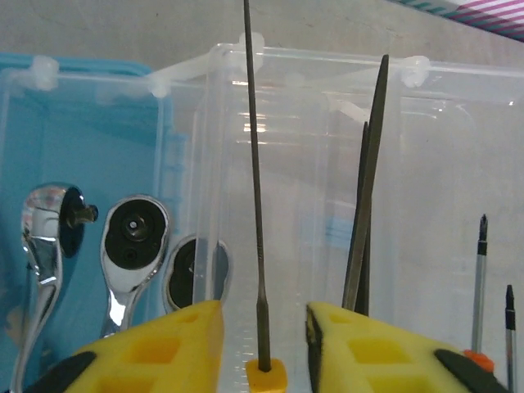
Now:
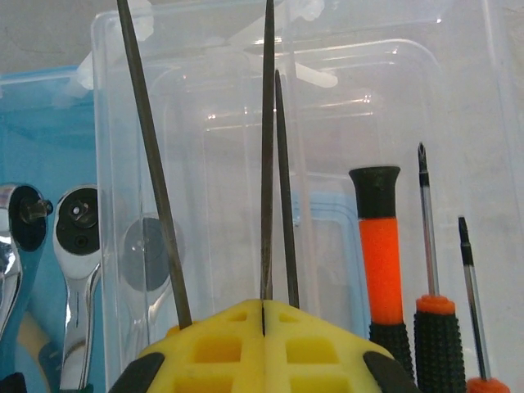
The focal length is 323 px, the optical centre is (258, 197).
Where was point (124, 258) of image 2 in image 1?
[171, 275]
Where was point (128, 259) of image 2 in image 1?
[180, 278]
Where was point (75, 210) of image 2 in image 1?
[132, 224]
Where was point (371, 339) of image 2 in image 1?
on the gripper
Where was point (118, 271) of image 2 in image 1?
[165, 289]
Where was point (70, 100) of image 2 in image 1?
[122, 99]
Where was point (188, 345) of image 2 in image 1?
on the gripper
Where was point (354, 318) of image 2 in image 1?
hidden
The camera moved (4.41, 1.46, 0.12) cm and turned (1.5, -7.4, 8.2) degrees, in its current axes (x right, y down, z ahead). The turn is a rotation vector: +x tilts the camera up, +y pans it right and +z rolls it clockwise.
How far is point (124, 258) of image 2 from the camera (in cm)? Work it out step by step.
Same point in image 1: (171, 275)
Lens distortion: small
Corrected for the turn = (171, 275) rotated by (-1.5, 7.4, -8.2) degrees = (226, 291)
Parallax in x = 226 - 124 = 102 px
Pixels from centre = 226 - 258 = -32 px
Depth = (focal length * move right - pixels from centre * move ahead) / parallax = (323 * 4.41 - (-32) * 0.12) / 102 = (1424.43 - (-3.84)) / 102 = 1428.27 / 102 = 14.0 cm
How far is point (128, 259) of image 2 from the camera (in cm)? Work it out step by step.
Same point in image 1: (180, 278)
Lens distortion: small
Corrected for the turn = (180, 278) rotated by (-1.5, 7.4, -8.2) degrees = (235, 293)
Parallax in x = 235 - 128 = 107 px
Pixels from centre = 235 - 258 = -23 px
Depth = (focal length * move right - pixels from centre * move ahead) / parallax = (323 * 4.41 - (-23) * 0.12) / 107 = (1424.43 - (-2.76)) / 107 = 1427.19 / 107 = 13.3 cm
